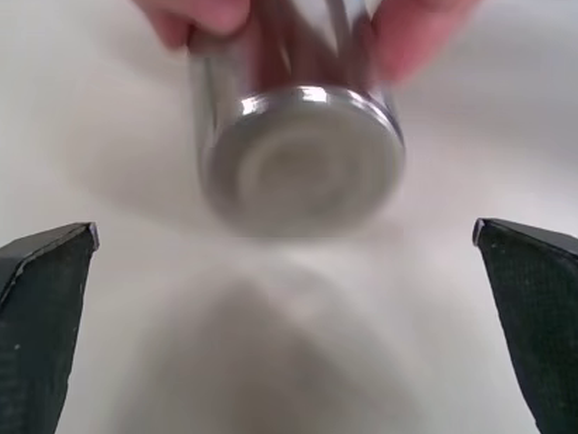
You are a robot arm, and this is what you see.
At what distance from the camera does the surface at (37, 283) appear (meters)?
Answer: 0.073 m.
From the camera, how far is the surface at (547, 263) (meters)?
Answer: 0.080 m.
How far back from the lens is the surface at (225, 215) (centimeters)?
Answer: 12.6 cm.
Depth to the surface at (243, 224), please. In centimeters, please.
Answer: 13.0 cm.
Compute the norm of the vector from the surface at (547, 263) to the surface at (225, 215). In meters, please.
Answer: 0.069 m.
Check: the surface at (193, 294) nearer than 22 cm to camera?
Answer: Yes.
